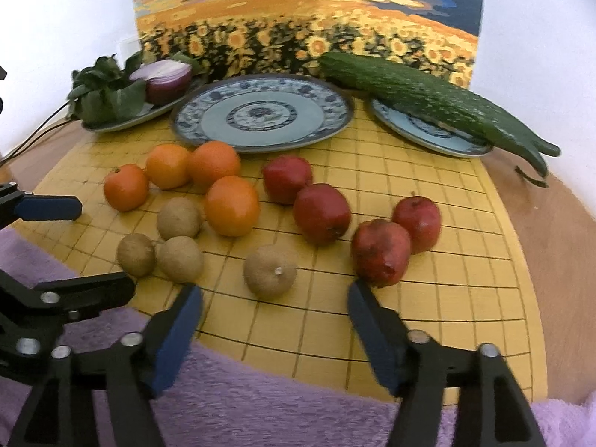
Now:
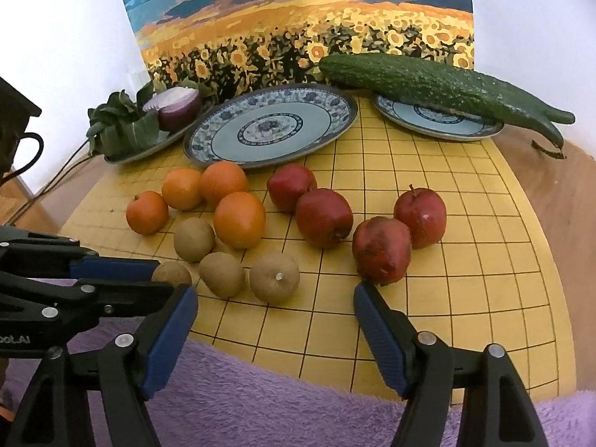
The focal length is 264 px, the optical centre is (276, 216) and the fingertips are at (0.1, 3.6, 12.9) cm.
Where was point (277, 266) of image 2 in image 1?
[274, 259]
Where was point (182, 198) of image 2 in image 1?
[167, 176]
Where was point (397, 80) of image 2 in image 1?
[397, 87]
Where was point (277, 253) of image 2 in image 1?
[269, 245]
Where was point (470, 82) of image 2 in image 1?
[467, 102]
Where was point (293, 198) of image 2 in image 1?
[291, 191]
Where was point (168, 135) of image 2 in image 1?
[152, 108]
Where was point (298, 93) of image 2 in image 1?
[292, 84]
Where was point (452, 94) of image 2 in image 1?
[449, 110]
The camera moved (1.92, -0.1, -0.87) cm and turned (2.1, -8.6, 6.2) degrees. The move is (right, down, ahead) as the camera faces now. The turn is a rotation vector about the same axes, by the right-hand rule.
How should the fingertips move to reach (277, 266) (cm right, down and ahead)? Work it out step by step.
Same point in image 1: (274, 259)
Lens distortion: small
Without the rotation = (274, 259) rotated by (-2.1, 8.6, -6.2) degrees = (319, 267)
Disparity in x = 319 − 277 = 42 px
Pixels from centre = 319 − 276 = 43 px
Depth = (focal length × move right − pixels from centre × move ahead) ÷ disparity = (264 × 1.92 − 43 × (-0.87)) ÷ 42 = (506.88 − (-37.41)) ÷ 42 = 544.29 ÷ 42 = 13.0 cm
Right of the camera = (x − centre x) × depth ÷ focal length = (277 − 276) × 13.0 ÷ 264 = 0.0 cm
Down from the camera = (y − centre y) × depth ÷ focal length = (266 − 216) × 13.0 ÷ 264 = 2.5 cm
From the fingertips = (right, down, depth) − fingertips = (0.0, 2.5, 13.0) − (0.1, 3.6, 12.9) = (-0.1, -1.1, 0.1) cm
Is that point where the fingertips would close? maybe
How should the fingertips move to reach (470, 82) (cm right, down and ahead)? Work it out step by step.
Same point in image 1: (467, 102)
Lens distortion: too large to triangulate
Depth by eye ≈ 17.0 cm
Right of the camera ≈ 17.9 cm
Down from the camera ≈ -12.4 cm
From the fingertips = (right, down, depth) − fingertips = (17.9, -12.4, 17.0) − (0.1, 3.6, 12.9) = (17.8, -16.0, 4.1) cm
Is that point where the fingertips would close? no
